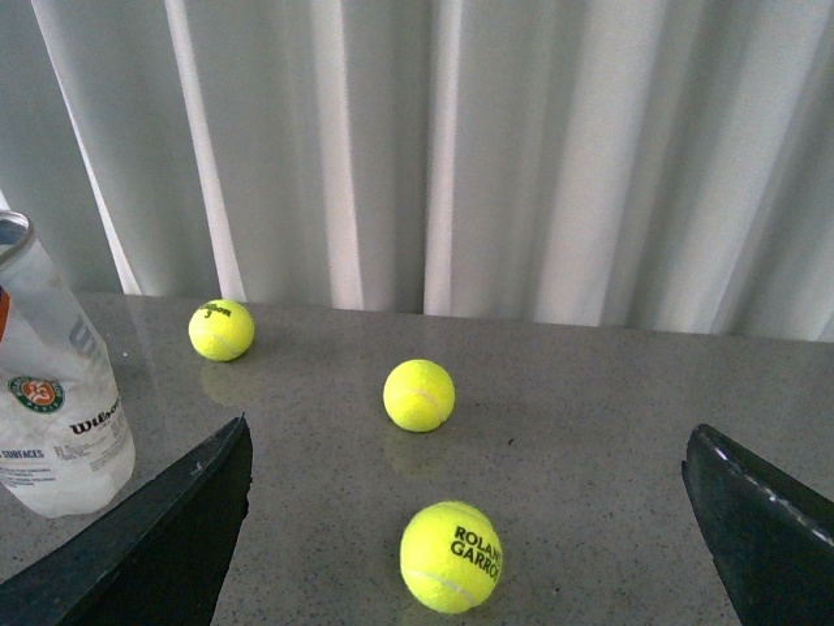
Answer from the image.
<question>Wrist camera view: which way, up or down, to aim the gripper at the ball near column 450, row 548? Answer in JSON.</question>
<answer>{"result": "down"}</answer>
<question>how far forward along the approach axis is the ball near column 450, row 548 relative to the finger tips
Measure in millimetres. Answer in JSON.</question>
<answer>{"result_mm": 125}</answer>
